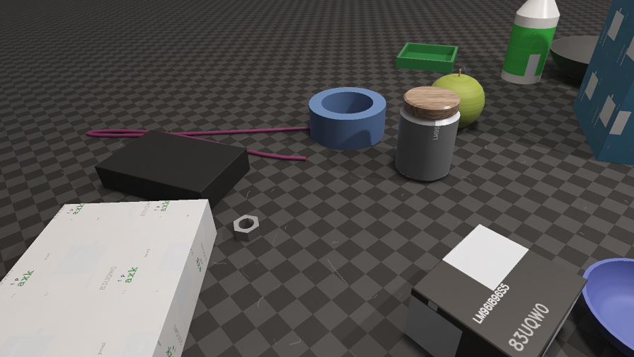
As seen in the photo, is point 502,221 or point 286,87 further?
point 286,87

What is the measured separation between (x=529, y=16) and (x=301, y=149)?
458mm

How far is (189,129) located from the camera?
0.614 m

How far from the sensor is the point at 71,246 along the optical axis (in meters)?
0.339

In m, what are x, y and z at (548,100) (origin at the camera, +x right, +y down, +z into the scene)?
(0.389, -0.131, 0.646)

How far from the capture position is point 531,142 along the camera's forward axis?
1.778 feet

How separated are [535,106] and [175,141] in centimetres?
56.5

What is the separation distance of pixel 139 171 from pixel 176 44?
66.5cm

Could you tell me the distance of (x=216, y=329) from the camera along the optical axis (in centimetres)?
32.0

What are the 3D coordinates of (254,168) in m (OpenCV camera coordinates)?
(-0.084, -0.014, 0.516)

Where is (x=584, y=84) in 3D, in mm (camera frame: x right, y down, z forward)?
(405, -142, 580)

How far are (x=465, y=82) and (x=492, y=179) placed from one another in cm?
15.0

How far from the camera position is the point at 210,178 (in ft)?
1.446

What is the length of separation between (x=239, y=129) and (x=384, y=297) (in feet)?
1.178

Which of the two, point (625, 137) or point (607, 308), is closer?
point (607, 308)

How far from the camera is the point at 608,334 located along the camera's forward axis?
276 mm

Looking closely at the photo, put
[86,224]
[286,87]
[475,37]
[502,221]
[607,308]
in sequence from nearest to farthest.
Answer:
[607,308] < [86,224] < [502,221] < [286,87] < [475,37]

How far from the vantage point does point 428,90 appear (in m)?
0.454

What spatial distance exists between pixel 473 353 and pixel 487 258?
0.074m

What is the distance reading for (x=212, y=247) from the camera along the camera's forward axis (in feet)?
1.302

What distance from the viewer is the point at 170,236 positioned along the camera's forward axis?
34.4cm

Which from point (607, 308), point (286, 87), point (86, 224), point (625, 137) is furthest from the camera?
point (286, 87)
